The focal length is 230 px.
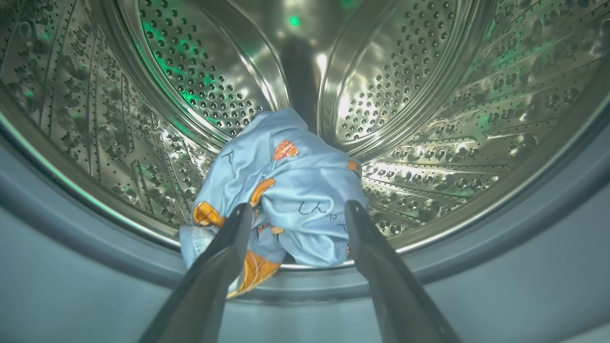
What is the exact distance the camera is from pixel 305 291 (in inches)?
5.92

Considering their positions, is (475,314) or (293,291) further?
(293,291)

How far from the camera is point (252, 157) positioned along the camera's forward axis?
6.19 inches

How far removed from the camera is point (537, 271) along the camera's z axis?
0.110 meters

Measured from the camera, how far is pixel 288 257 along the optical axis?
161 millimetres

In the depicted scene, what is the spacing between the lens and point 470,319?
4.63 inches

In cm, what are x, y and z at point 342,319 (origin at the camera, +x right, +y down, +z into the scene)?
(2.2, 9.1, 13.6)

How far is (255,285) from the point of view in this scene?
0.458ft

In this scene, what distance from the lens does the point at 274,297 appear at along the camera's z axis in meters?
0.146

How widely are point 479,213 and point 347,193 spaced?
0.085 metres

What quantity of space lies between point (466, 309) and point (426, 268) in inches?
1.27

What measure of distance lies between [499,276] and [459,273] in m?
0.020

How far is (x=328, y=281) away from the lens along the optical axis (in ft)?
0.510

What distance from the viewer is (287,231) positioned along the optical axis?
15.6cm

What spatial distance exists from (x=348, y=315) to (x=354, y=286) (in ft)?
0.064

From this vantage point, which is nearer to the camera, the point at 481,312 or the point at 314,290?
the point at 481,312

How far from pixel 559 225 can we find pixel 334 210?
0.119 meters

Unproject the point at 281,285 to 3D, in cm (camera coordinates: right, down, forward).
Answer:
(-1.6, 7.8, 15.3)

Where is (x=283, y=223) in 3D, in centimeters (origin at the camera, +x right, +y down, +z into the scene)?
(-1.4, 3.7, 15.2)

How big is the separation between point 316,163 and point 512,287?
128 millimetres

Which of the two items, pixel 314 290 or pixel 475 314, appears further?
pixel 314 290
